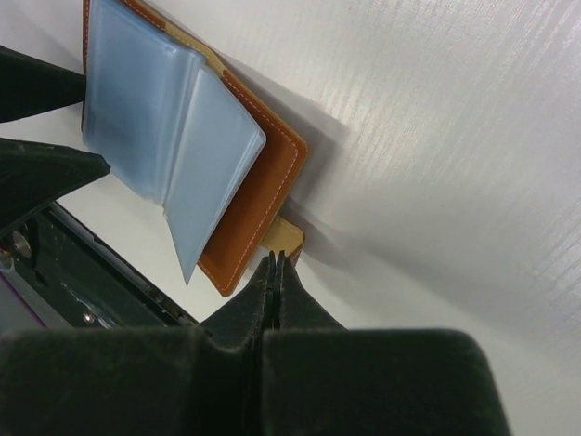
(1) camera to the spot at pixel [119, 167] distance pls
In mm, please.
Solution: 218 millimeters
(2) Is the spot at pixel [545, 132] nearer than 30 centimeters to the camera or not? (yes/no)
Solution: Yes
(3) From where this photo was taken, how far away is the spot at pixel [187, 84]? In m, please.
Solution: 0.17 meters
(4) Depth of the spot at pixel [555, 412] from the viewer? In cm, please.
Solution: 15 centimeters
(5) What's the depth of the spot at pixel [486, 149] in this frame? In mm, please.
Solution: 127 millimeters
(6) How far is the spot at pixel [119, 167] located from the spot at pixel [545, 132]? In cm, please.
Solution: 21 centimeters
